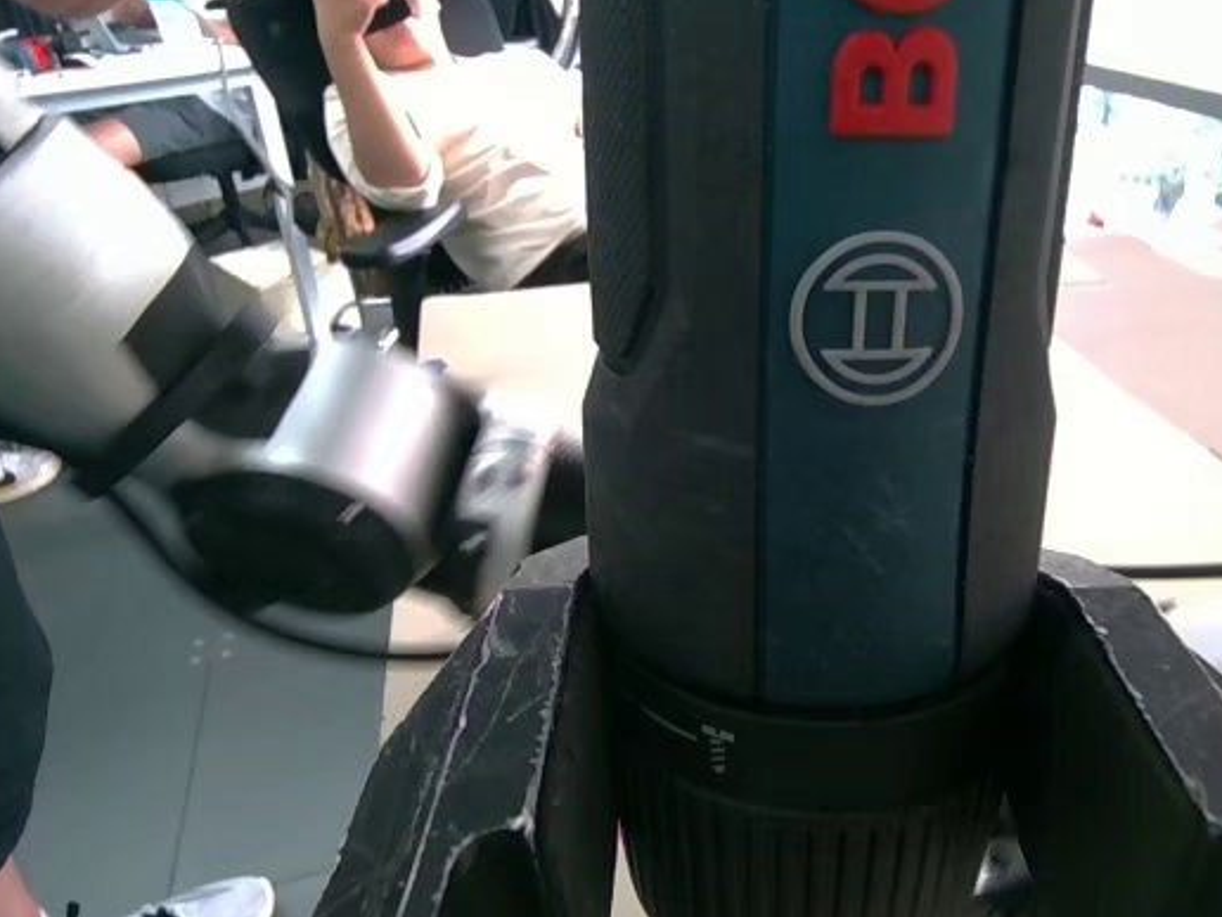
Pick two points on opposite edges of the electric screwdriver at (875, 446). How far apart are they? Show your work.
True size ~ 3.5 cm
Edges: (586, 446), (1050, 446)
Apparent size = 1050 - 586 = 464 px
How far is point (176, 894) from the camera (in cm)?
102.2
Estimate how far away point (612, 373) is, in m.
0.069
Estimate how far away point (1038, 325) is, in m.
0.065
